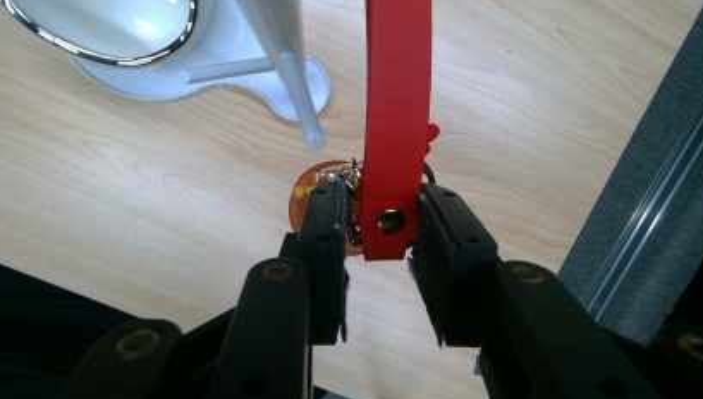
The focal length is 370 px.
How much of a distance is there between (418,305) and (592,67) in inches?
11.56

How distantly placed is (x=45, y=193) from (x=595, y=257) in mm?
1346

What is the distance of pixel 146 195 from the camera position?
0.349m

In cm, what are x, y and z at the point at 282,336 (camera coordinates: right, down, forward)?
(-1.0, 2.1, 5.6)

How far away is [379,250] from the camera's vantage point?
106 mm

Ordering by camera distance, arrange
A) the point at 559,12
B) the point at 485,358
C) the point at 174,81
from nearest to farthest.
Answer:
1. the point at 485,358
2. the point at 174,81
3. the point at 559,12

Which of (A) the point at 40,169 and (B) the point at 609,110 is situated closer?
(A) the point at 40,169

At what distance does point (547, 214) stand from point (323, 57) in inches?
10.78

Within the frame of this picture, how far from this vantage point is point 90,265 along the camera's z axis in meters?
0.355

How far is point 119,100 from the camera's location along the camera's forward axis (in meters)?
0.336

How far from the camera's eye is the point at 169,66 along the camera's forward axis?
323mm

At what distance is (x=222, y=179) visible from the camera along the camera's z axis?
35.3cm

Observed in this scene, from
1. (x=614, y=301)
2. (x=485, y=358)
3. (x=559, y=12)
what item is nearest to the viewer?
(x=485, y=358)

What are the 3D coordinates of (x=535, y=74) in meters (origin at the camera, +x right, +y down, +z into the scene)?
(0.180, -0.122, 0.364)

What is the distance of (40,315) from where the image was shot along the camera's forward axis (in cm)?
41.0

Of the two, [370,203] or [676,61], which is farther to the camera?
[676,61]

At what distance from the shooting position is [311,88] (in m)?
0.335

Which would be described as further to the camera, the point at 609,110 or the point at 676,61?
the point at 676,61

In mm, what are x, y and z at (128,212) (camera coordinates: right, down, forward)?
(-211, 12, 350)

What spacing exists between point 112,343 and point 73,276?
382mm

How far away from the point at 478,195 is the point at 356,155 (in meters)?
0.130

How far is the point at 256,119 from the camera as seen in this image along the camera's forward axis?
0.348 meters

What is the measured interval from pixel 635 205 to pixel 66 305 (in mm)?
1400
